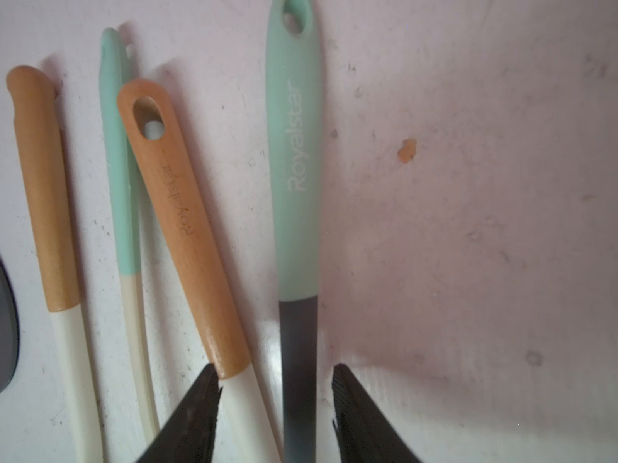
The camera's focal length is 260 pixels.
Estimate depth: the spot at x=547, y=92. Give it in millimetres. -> 93
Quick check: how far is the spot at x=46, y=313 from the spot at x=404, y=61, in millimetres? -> 246
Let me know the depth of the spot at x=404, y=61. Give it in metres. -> 0.100
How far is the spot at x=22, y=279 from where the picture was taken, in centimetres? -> 15.7
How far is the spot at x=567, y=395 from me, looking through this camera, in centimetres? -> 10.1
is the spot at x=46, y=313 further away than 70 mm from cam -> Yes.
